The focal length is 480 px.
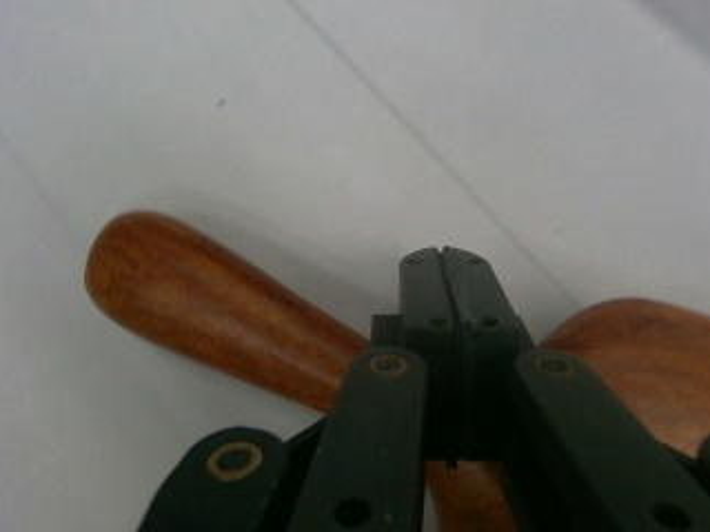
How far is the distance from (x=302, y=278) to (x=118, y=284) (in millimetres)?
45

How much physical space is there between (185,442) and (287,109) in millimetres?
96

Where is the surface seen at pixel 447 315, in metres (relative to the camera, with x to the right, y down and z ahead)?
(0.015, 0.008, 0.080)

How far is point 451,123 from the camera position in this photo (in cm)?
13.1

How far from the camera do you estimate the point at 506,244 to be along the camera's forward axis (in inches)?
4.91

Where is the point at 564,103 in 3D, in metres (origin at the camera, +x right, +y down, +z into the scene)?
(0.057, -0.044, 0.126)

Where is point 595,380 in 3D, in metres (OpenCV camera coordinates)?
(0.034, 0.016, 0.065)

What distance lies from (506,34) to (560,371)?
0.10m

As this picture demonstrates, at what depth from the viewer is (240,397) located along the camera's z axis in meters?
0.13

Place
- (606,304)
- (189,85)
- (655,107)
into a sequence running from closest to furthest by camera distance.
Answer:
(606,304), (655,107), (189,85)

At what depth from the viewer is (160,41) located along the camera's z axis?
14.8 centimetres

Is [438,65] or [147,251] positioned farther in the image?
[438,65]

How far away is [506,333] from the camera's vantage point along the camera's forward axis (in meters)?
0.07

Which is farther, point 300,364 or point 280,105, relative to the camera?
point 280,105

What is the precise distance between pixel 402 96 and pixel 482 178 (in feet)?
0.11

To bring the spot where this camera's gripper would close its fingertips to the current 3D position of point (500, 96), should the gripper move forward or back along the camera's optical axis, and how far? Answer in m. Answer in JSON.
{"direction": "forward", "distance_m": 0.018}

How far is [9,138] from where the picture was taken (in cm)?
15.4

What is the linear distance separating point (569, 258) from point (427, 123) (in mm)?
53

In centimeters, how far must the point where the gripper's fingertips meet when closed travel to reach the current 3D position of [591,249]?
4.5

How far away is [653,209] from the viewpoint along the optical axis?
0.12 m

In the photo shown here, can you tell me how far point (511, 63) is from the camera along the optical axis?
12.9 cm

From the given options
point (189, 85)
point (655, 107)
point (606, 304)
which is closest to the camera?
point (606, 304)

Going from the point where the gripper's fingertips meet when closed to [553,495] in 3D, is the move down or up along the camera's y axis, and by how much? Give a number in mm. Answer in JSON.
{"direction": "down", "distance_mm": 22}

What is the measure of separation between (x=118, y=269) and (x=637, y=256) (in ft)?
0.40

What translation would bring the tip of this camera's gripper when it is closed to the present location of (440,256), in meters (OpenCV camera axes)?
(0.002, -0.009, 0.005)

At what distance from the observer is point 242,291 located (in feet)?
0.34

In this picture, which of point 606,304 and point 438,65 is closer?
point 606,304
